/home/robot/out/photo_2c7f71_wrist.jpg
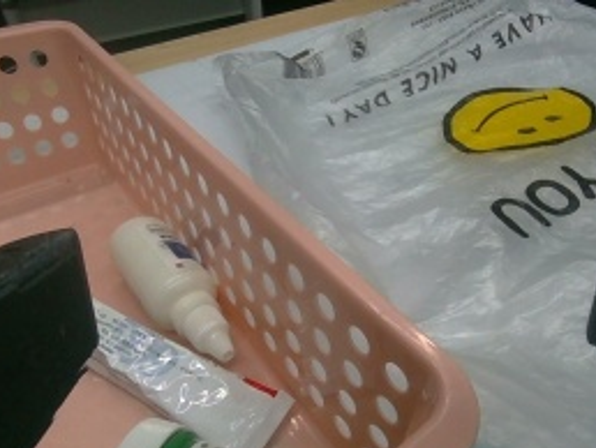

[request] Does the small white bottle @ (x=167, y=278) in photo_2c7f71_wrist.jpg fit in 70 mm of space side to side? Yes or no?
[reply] yes
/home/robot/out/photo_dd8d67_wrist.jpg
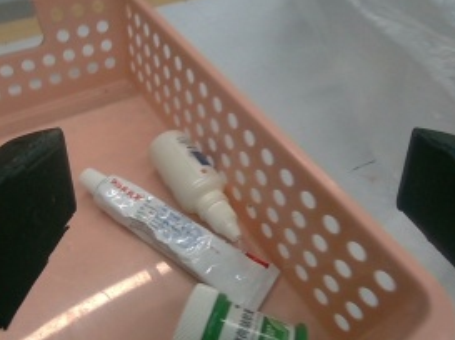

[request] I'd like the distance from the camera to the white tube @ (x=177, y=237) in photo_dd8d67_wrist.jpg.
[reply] The white tube @ (x=177, y=237) in photo_dd8d67_wrist.jpg has a depth from the camera of 207 mm.
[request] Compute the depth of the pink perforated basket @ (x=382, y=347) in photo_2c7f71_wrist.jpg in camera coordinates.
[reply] Relative to the camera, the pink perforated basket @ (x=382, y=347) in photo_2c7f71_wrist.jpg sits at a depth of 131 mm.
